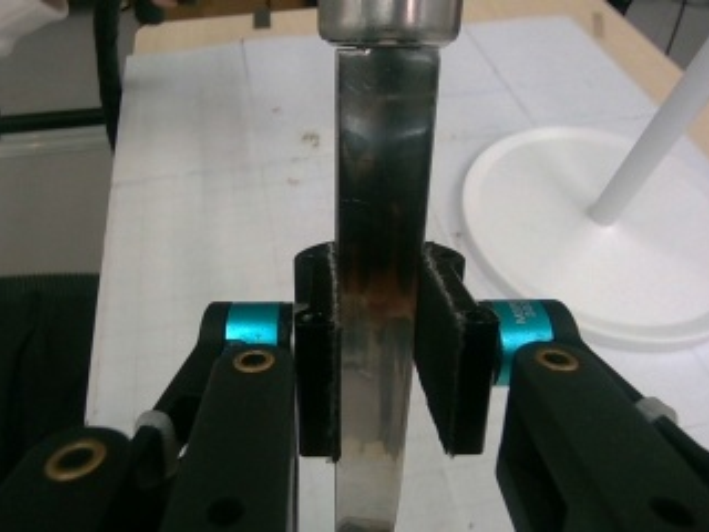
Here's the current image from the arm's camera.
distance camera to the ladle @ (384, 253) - 0.086 m
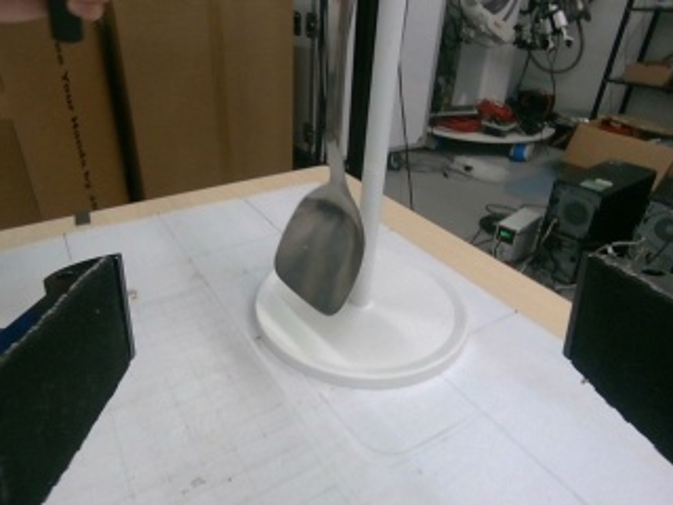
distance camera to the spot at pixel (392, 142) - 2.680 m
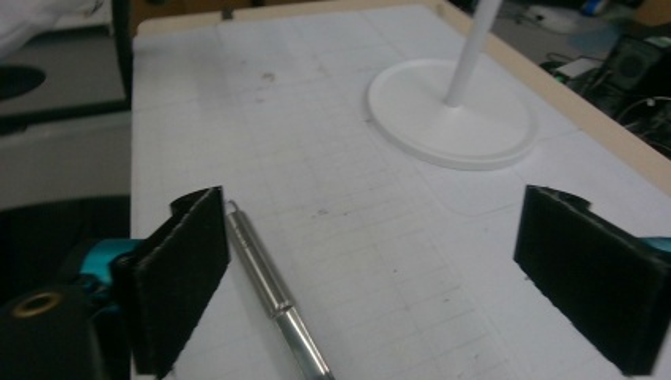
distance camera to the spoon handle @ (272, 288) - 0.254 m
